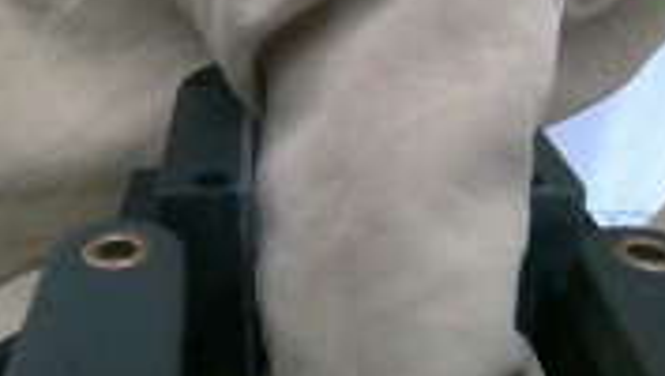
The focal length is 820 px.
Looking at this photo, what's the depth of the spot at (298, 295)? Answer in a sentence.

Along the camera's viewing axis, the spot at (298, 295) is 7.6 centimeters out.

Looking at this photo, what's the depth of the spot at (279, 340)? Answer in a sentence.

Along the camera's viewing axis, the spot at (279, 340) is 7.6 centimeters out.

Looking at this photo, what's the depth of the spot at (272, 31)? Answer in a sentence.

Along the camera's viewing axis, the spot at (272, 31) is 9.0 centimeters out.

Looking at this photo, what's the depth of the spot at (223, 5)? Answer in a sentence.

Along the camera's viewing axis, the spot at (223, 5) is 9.1 centimeters out.

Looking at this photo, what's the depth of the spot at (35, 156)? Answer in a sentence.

Along the camera's viewing axis, the spot at (35, 156) is 11.2 centimeters out.

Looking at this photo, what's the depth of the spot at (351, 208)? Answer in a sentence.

Along the camera's viewing axis, the spot at (351, 208) is 7.4 centimeters out.

